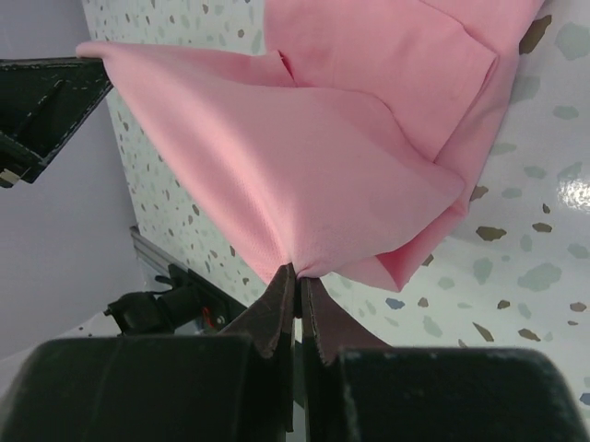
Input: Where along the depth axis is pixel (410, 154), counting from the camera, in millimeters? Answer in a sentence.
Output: Looking through the camera, pixel (410, 154) is about 239 millimeters away.
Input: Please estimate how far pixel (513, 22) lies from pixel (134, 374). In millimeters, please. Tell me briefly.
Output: Straight-line distance, pixel (513, 22) to pixel (134, 374): 239 millimeters.
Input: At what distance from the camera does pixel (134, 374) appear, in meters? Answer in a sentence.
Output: Measured from the camera, pixel (134, 374) is 0.032 meters away.
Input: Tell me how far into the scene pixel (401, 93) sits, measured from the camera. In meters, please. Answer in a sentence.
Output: The z-distance from the camera to pixel (401, 93) is 0.248 meters.
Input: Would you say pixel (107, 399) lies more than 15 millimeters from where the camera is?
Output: Yes
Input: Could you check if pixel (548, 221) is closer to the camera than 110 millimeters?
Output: No
